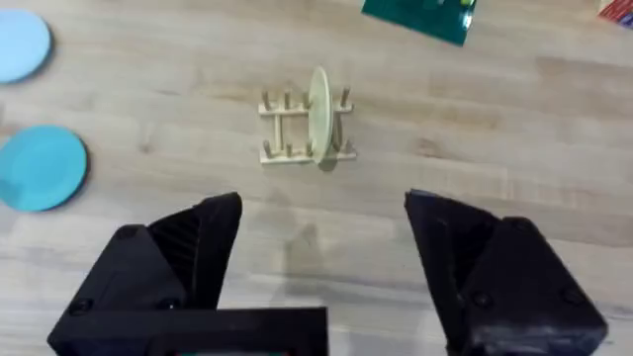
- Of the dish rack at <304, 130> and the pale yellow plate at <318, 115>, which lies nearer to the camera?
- the pale yellow plate
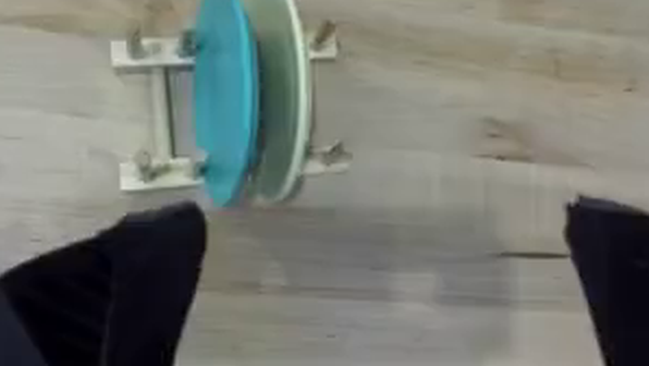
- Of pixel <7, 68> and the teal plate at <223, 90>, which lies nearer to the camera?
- the teal plate at <223, 90>
